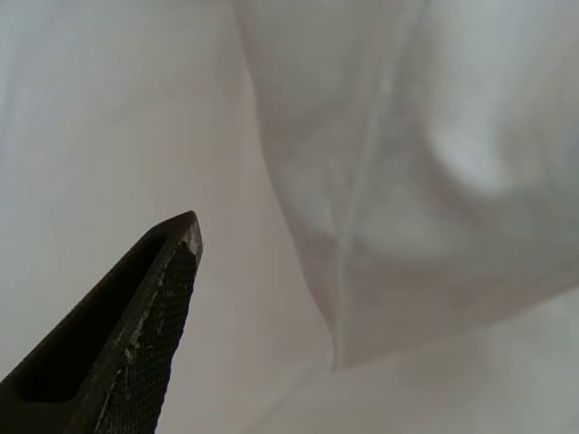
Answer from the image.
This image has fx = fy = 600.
Input: What distance separates pixel (13,130) from the camera? Reply in plain English.
Output: The distance from the camera to pixel (13,130) is 9.4 inches.
Input: Say the depth of pixel (102,159). Reply in plain English.
Output: In this image, the depth of pixel (102,159) is roughly 8.8 inches.
Input: i need the depth for pixel (13,46)
Reply in plain English.
Output: Pixel (13,46) sits 9.8 inches from the camera.
Input: Can you tell how far pixel (33,156) is from the camera? Reply in plain English.
Output: The picture puts pixel (33,156) at a depth of 9.2 inches.
